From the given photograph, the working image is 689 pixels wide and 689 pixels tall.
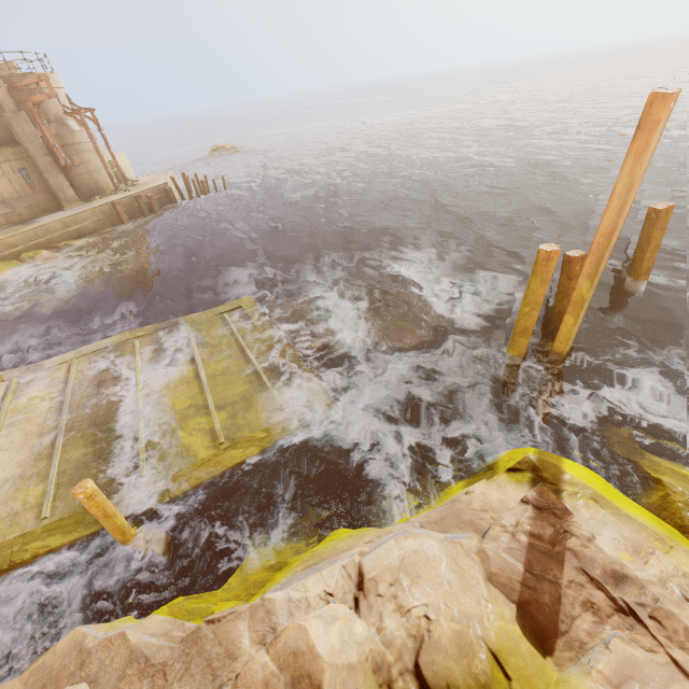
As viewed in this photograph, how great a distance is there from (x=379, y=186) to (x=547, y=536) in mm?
26715

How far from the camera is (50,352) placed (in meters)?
12.7

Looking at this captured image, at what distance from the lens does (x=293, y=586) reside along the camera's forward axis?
4082 mm

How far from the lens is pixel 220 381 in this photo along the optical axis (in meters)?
9.23

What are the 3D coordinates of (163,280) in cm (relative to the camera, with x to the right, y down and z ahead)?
(-890, -314, 1691)

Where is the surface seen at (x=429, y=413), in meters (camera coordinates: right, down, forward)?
(2.09, 1.72, 8.53)

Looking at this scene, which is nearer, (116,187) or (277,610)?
(277,610)

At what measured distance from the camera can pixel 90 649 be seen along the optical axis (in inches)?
149

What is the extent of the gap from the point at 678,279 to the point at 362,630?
586 inches

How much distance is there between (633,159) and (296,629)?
8274 millimetres

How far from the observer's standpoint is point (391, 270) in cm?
1500

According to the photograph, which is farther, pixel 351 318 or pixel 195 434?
pixel 351 318

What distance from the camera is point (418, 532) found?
4.65 m

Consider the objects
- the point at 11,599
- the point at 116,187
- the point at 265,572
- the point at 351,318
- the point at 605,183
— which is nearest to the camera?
the point at 265,572

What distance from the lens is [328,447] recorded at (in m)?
8.12

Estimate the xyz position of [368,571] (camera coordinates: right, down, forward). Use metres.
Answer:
(0.29, 2.71, 4.12)

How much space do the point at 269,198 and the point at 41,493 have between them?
25.8m

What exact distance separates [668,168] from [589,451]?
24702mm

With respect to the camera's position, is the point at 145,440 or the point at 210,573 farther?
the point at 145,440

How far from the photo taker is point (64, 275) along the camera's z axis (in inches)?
713

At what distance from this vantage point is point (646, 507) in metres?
5.45

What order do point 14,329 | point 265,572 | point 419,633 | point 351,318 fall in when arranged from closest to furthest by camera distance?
1. point 419,633
2. point 265,572
3. point 351,318
4. point 14,329

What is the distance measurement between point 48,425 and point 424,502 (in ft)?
29.3
